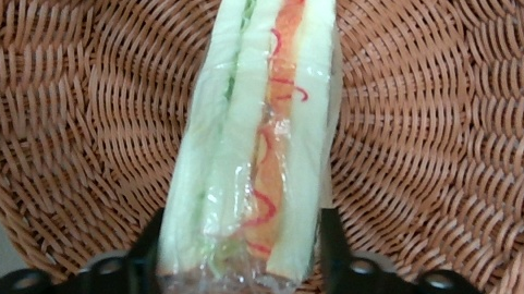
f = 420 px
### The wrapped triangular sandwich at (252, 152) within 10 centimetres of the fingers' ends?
Yep.

